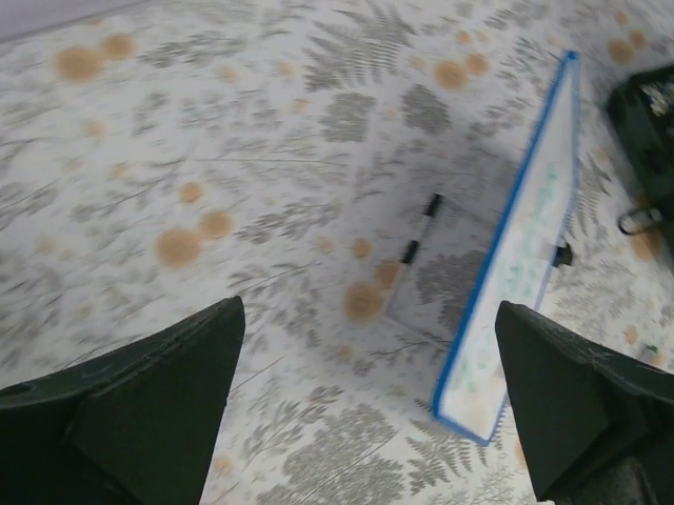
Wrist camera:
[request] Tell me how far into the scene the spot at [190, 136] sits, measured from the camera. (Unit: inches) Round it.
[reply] 18
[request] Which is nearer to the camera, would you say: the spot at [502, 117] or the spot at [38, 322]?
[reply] spot at [38, 322]
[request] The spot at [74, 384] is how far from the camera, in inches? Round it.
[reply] 3
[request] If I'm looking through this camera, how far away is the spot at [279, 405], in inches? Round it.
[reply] 17
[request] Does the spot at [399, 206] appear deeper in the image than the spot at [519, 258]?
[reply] Yes
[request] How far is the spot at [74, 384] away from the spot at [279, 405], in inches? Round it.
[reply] 14
